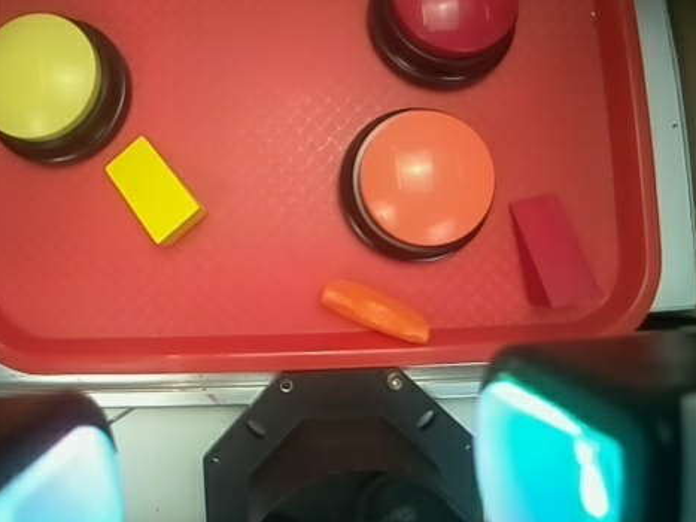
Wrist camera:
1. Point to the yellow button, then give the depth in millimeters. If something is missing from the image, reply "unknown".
x=36, y=76, 252 mm
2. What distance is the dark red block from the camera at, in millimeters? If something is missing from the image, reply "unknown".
302 mm.
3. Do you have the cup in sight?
No.
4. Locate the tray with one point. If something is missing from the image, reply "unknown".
x=283, y=14
